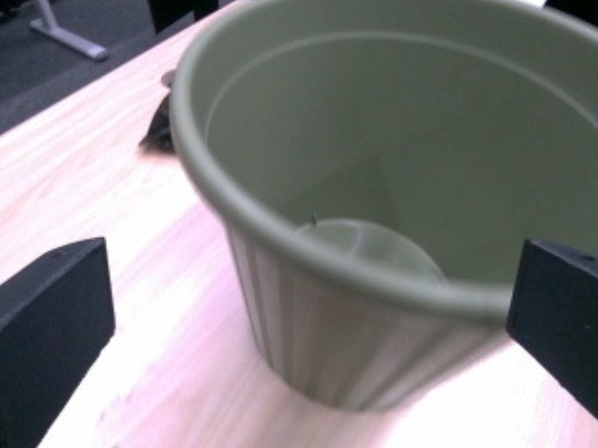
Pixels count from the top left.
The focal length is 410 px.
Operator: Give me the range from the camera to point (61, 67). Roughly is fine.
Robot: 68 in.
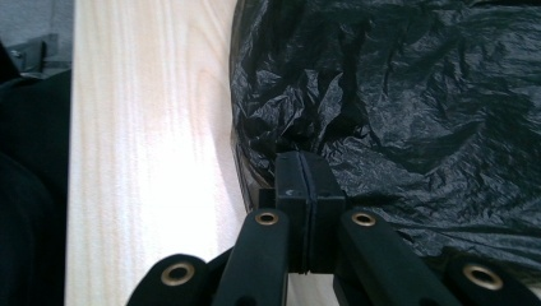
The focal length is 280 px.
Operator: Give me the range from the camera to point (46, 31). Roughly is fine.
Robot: 48 in.
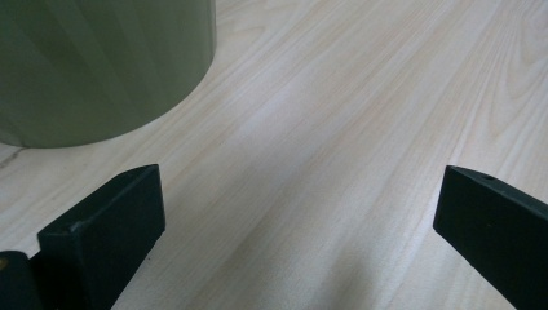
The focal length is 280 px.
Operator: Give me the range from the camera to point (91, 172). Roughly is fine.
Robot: 6 in.
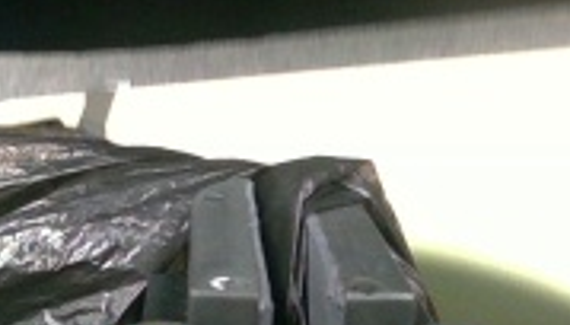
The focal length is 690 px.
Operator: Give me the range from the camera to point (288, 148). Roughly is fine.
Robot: 18 in.
